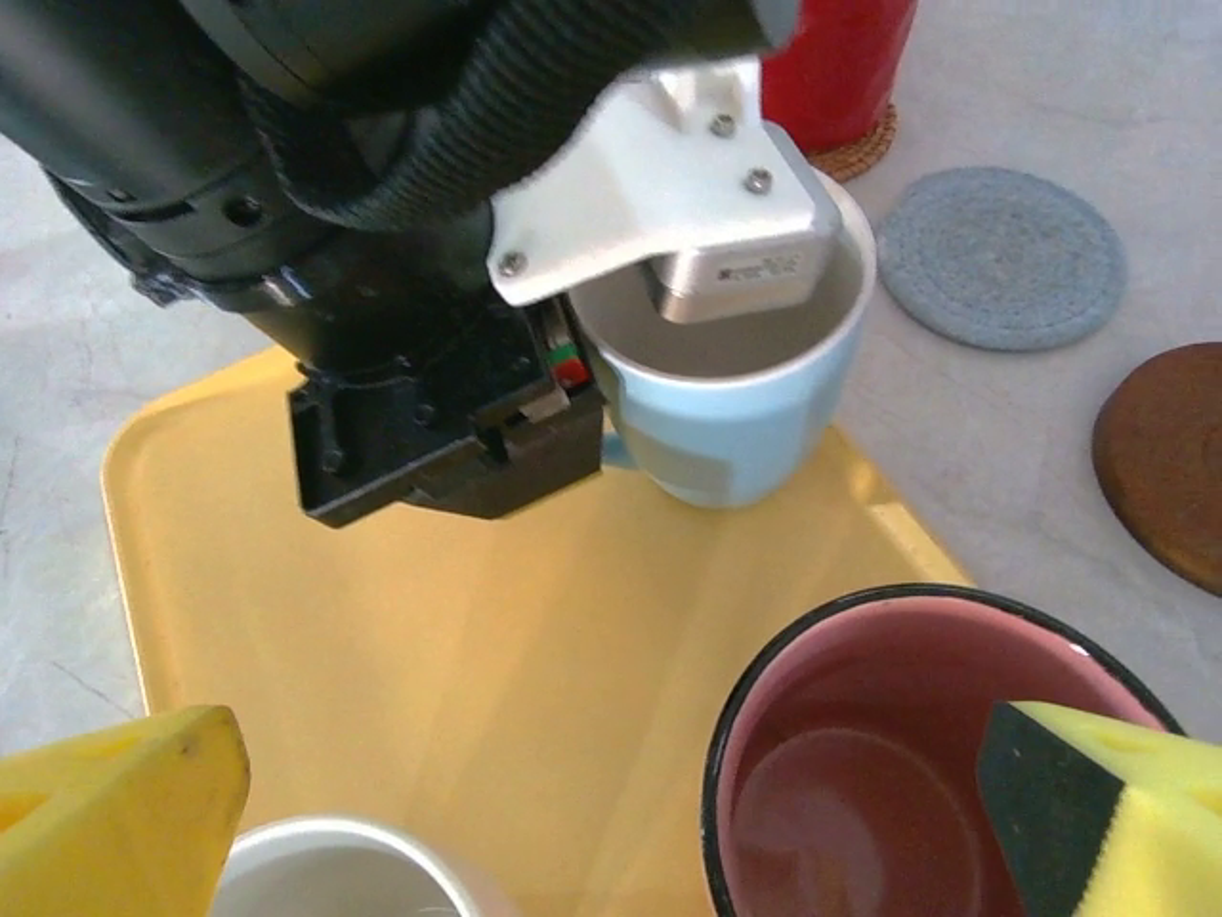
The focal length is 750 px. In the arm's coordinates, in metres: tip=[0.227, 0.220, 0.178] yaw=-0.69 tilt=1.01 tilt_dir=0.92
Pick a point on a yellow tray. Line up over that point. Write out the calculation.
Yellow tray: pixel (478, 631)
Spot straight below the gripper: (648, 850)
Gap right in the image ≈ -0.059 m
Gap up in the image ≈ 0.072 m
Image right, in the arm's axes = (cos(yaw), sin(yaw)) = (cos(-0.69), sin(-0.69)) = (0.771, -0.637)
Image up, in the arm's axes = (-sin(yaw), cos(yaw)) = (0.637, 0.771)
Move = gap right × image right + gap up × image up = -0.059 × (0.771, -0.637) + 0.072 × (0.637, 0.771) = (0.000, 0.093) m
Target = tip + move = (0.227, 0.220) + (0.000, 0.093) = (0.227, 0.313) m
Length of the move = √(0.000² + 0.093²) = 0.093 m
Lined up already (within 0.02 m)? 0.093 ≥ 0.02, so no
